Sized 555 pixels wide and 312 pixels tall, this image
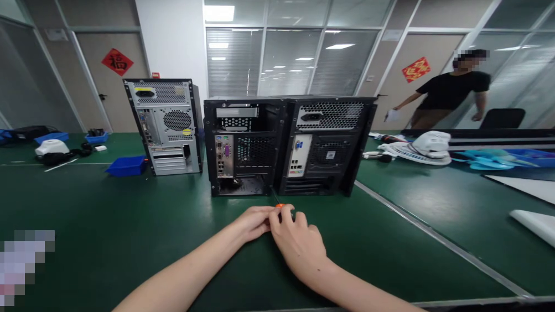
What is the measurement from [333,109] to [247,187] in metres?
0.368

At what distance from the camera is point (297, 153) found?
0.471 metres

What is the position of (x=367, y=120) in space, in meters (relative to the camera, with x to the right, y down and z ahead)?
(0.188, -0.104, 0.462)

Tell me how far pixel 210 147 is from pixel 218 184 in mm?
159

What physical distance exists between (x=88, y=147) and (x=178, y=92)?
2.504 ft

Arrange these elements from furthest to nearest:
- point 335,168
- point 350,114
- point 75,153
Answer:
point 75,153
point 335,168
point 350,114

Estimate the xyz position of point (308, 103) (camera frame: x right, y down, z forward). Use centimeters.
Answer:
(5.9, -14.7, 40.2)

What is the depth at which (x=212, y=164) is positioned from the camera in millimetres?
416

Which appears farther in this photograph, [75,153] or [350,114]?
[75,153]

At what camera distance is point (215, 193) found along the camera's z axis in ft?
1.576

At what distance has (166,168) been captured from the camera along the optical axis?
0.548 metres

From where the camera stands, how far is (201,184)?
57.6 cm

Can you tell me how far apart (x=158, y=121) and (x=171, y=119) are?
0.145 feet

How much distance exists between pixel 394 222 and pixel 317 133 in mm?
341

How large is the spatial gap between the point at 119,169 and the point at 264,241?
0.567 metres

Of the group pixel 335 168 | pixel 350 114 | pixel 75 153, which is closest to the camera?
pixel 350 114

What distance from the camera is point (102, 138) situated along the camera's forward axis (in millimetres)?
834

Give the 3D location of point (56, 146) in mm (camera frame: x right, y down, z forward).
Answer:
(-1088, -62, 594)

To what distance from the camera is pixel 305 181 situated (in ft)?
1.762

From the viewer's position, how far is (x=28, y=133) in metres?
0.695

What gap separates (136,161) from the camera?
20.66 inches

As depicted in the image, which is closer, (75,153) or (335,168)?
(335,168)
